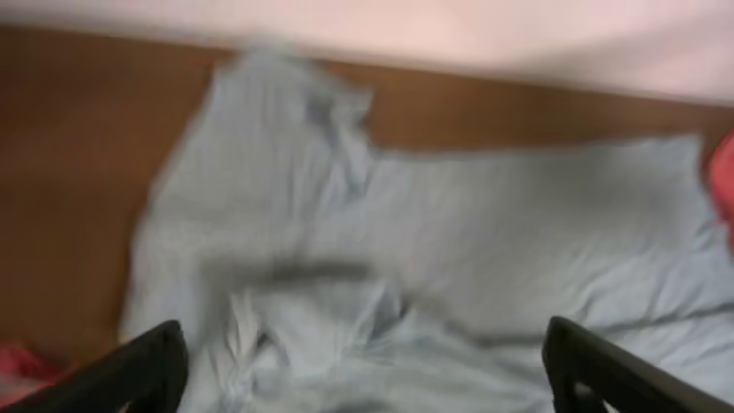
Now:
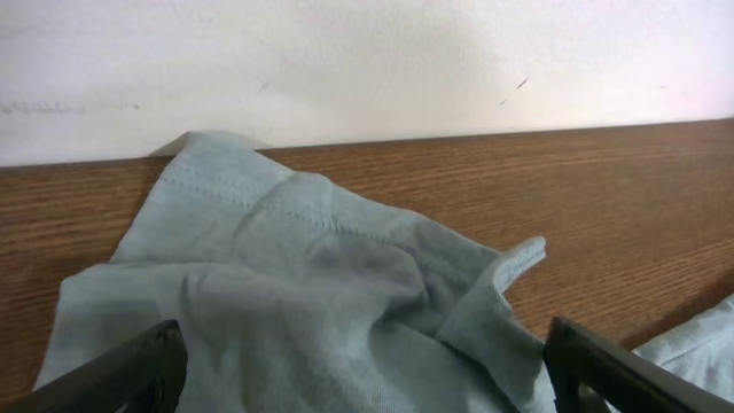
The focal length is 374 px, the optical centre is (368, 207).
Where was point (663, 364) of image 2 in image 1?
[422, 178]
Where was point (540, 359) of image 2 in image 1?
on the gripper
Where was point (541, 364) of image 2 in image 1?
on the gripper
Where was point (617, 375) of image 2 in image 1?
on the gripper
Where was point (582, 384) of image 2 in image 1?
on the gripper
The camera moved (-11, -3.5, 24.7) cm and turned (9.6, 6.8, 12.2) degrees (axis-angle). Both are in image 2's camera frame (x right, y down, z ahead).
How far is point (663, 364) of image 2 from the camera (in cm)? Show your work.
In image 1: (422, 178)
Lens distortion: small
Corrected for the turn = (422, 178) rotated by (-9.6, -6.8, -12.2) degrees = (377, 234)
Disparity in x = 377 - 663 = -286 px
Pixels from centre = 377 - 368 = 9 px
Depth = (focal length * move right - pixels from centre * move ahead) / disparity = (374 * (-11) - 9 * 24.7) / (-286) = (-4114 - 222.3) / (-286) = -4336.3 / (-286) = 15.2 cm
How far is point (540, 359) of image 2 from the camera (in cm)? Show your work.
In image 1: it moves with the camera, so can't triangulate
Depth by eye: about 10.5 cm
